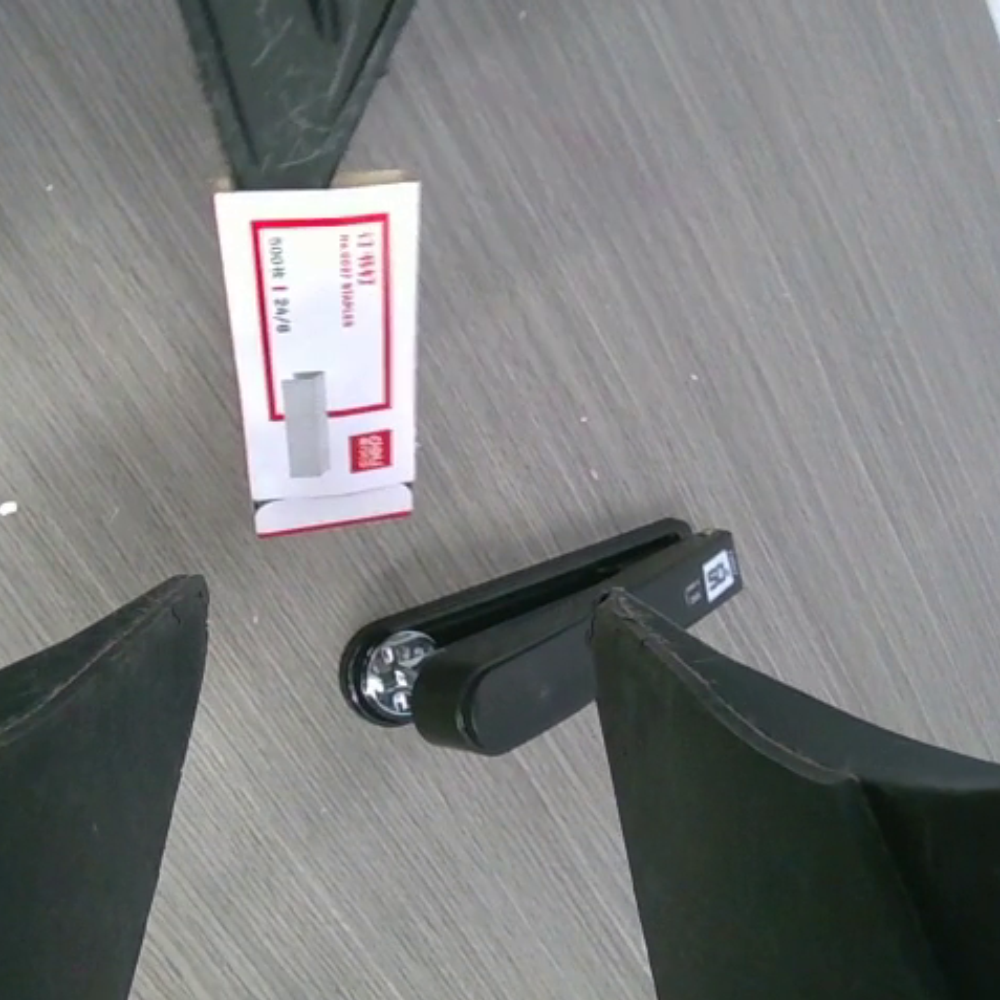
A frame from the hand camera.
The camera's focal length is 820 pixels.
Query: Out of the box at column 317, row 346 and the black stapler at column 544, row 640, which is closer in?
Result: box
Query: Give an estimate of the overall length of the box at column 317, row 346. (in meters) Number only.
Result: 0.069
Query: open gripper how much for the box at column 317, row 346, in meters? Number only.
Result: 0.037
